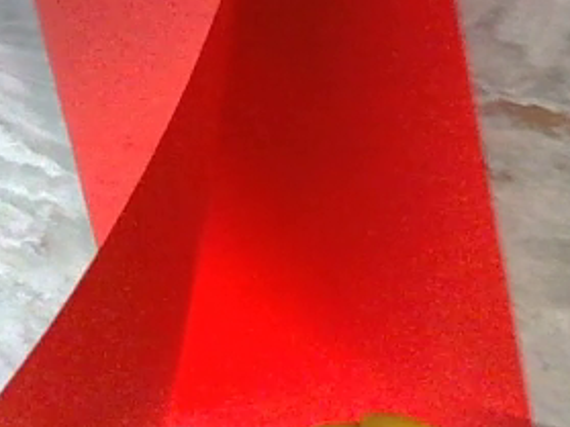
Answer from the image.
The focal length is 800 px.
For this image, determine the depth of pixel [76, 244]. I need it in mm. Roughly 199 millimeters.
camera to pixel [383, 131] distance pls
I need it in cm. Maybe 10.0 centimeters.
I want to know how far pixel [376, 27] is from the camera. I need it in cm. It's roughly 9.5 centimeters from the lens.
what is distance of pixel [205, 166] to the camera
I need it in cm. Roughly 12.5 centimeters from the viewpoint.
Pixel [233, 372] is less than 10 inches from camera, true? yes
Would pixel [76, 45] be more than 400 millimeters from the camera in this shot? no
